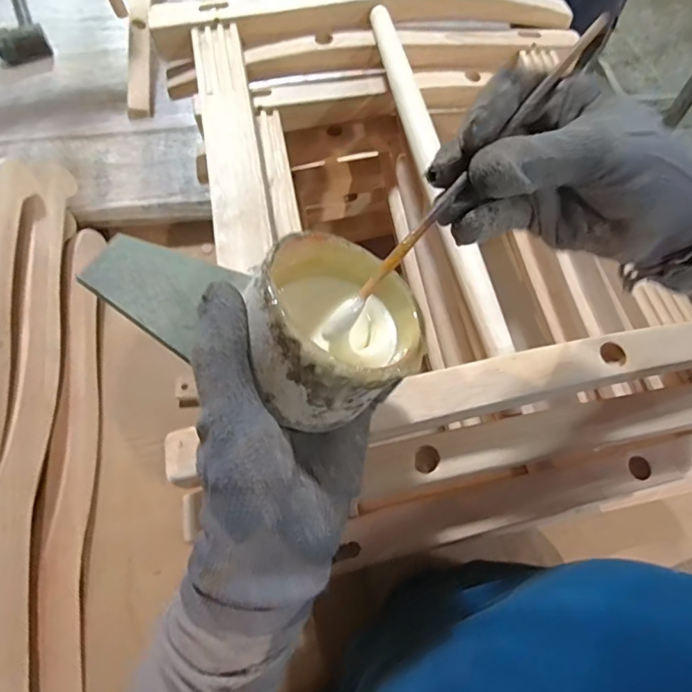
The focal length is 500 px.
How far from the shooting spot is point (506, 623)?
27.4 centimetres

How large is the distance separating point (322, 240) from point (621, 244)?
144 mm

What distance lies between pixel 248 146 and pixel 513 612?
396mm

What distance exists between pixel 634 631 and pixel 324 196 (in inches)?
21.74

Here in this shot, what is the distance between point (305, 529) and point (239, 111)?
0.38 meters

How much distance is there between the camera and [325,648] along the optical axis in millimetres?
596

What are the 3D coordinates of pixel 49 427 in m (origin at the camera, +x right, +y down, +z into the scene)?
(-0.334, 0.089, 0.619)

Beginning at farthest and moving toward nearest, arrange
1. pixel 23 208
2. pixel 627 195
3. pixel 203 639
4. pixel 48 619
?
pixel 23 208
pixel 48 619
pixel 203 639
pixel 627 195

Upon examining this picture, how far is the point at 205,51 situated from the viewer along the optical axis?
47.6 centimetres

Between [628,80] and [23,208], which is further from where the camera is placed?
[628,80]

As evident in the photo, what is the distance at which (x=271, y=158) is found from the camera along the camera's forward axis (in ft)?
1.61

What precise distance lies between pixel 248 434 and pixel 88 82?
3.064 ft

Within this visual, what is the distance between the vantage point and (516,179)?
0.639ft

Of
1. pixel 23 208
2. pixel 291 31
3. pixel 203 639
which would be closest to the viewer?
pixel 203 639

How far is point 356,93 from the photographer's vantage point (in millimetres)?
507

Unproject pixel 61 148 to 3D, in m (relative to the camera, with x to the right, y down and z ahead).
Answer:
(-0.444, -0.318, 0.823)

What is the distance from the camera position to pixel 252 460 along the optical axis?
0.20 metres

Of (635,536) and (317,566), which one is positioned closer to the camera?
(317,566)

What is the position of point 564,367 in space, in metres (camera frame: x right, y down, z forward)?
(0.146, 0.013, 0.314)

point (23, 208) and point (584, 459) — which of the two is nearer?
point (584, 459)

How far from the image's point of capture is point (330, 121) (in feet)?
1.71

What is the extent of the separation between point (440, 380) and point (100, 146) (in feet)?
2.49

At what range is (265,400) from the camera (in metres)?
0.22
